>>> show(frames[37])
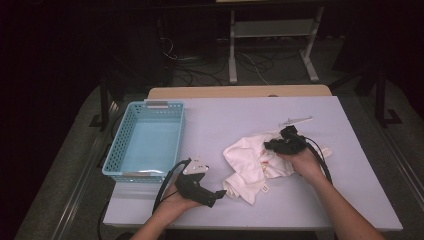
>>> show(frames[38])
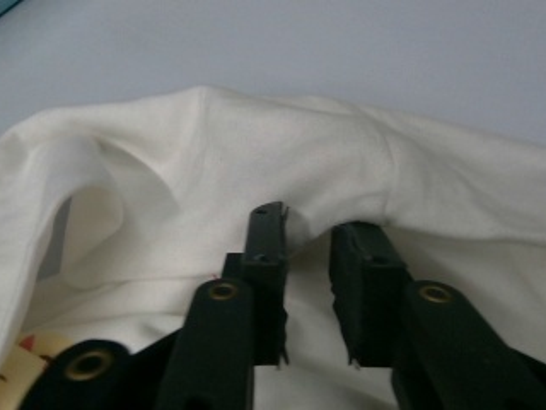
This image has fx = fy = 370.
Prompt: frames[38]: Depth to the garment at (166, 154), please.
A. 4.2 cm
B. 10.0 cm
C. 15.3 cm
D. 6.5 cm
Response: C.

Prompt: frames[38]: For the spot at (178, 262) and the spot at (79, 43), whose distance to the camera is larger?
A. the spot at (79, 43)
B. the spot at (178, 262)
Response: A.

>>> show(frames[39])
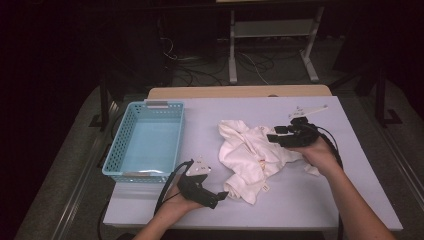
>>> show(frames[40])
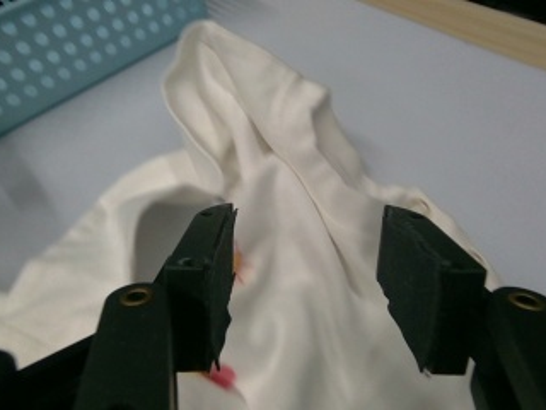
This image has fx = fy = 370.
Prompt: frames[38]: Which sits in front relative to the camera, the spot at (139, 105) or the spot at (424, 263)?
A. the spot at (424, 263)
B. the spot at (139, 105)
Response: A.

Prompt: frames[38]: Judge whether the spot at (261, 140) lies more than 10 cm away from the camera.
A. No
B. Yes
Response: B.

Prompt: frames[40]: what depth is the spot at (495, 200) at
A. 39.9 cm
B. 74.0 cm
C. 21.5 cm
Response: C.

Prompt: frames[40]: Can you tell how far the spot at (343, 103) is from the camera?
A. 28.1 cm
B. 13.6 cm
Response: A.

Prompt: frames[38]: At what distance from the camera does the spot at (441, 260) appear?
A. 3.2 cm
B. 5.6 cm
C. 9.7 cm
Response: C.

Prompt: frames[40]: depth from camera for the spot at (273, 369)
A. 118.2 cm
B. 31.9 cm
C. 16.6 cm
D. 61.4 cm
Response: C.

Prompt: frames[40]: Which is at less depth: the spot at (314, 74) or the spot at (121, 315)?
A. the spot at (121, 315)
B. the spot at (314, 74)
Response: A.

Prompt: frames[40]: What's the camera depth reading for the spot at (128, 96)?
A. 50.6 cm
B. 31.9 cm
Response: B.

